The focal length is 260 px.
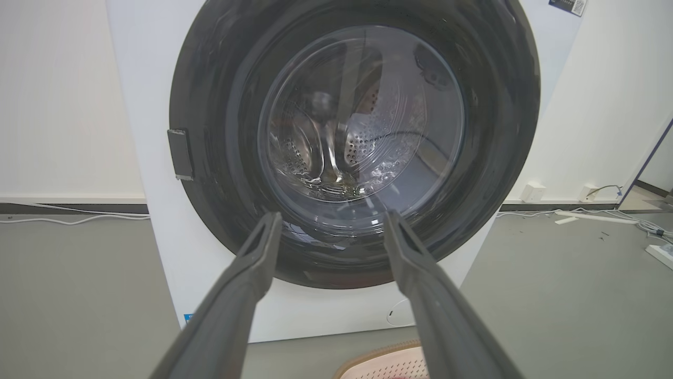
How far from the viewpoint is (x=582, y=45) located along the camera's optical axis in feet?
2.62

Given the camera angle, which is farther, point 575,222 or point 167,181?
point 575,222

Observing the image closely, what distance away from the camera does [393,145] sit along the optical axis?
41.5 cm

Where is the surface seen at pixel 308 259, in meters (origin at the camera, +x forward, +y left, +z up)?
(0.405, 0.041, -0.122)

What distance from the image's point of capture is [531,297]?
730 millimetres

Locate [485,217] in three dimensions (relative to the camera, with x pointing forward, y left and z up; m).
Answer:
(0.417, -0.247, -0.057)

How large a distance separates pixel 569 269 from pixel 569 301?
0.18m

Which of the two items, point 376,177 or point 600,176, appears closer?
point 376,177

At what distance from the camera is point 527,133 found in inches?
13.88

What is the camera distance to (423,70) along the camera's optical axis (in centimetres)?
33.4

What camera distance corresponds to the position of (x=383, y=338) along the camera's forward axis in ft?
1.90

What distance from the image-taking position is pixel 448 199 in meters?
0.41

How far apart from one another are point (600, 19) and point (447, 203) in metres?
0.95

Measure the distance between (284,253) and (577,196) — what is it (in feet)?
4.70

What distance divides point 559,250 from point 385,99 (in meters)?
1.03

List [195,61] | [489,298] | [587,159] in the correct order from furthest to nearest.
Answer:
[587,159] → [489,298] → [195,61]

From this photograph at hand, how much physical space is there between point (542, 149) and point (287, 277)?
1.10 metres

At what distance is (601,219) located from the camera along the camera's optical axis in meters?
1.17

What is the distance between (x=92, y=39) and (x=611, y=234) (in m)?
2.08

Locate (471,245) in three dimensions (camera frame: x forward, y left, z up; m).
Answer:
(0.511, -0.275, -0.127)

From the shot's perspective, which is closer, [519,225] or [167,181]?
[167,181]

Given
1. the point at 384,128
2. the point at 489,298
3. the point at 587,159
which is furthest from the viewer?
the point at 587,159

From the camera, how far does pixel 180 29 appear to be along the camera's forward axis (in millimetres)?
262
